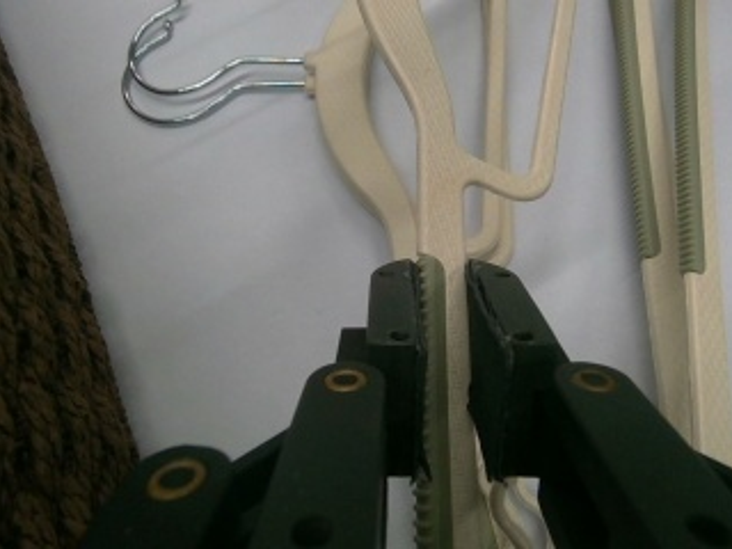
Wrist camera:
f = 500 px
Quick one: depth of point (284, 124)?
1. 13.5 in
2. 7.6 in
2. 7.6 in
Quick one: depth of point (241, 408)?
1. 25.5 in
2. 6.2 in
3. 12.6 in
2. 6.2 in
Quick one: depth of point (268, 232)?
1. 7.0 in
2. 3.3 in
1. 7.0 in
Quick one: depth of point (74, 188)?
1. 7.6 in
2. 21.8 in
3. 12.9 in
1. 7.6 in
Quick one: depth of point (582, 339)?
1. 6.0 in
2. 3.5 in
1. 6.0 in
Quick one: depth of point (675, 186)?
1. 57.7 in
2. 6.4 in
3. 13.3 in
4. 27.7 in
2. 6.4 in
